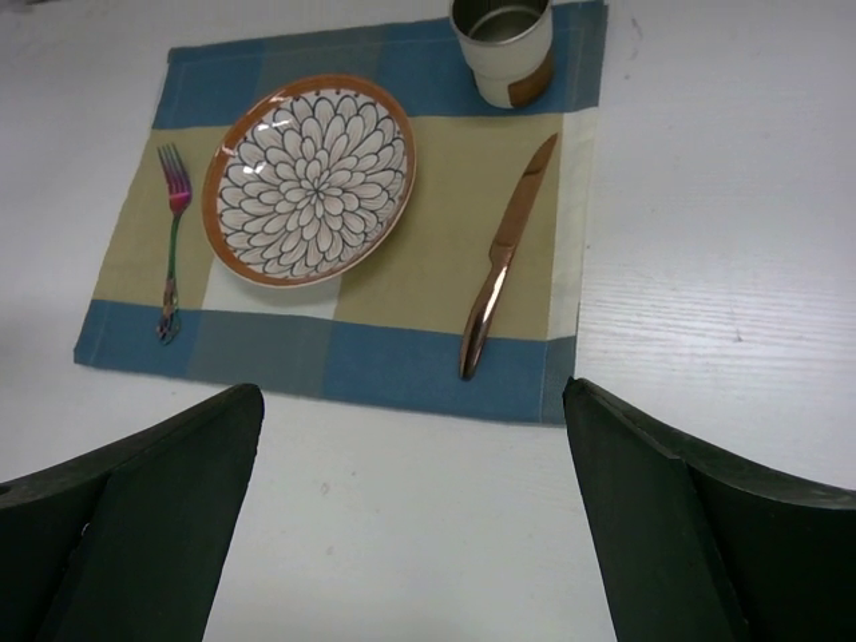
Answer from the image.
Operator: How much approach distance remains between the fingertips and the cup @ [515, 60] (centimetres)? A rough figure will do.
Robot: 33
Operator: What's the spacing between the jaw tips and the knife @ [515, 217] (centimetres)? A rough figure will do.
Robot: 30
Operator: Give me the fingertip distance to the placemat @ [369, 337]. Report lengths in centimetres. A rough figure will do.
Robot: 29
Operator: Relative to my fingertips, how far to the side is the cup @ [515, 60] (centimetres)? A rough figure will do.
Robot: right by 7
